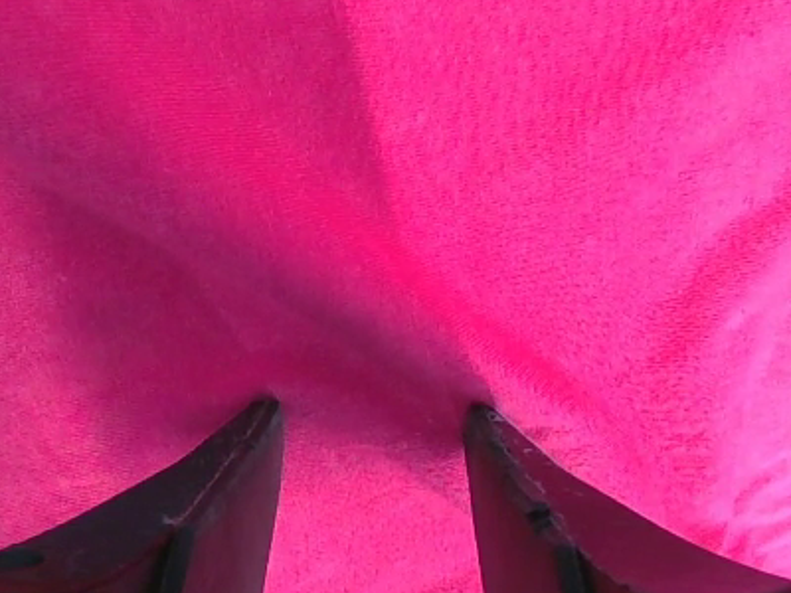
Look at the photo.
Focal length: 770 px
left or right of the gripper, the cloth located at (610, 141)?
right
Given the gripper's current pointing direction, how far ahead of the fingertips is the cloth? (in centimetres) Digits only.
2.7
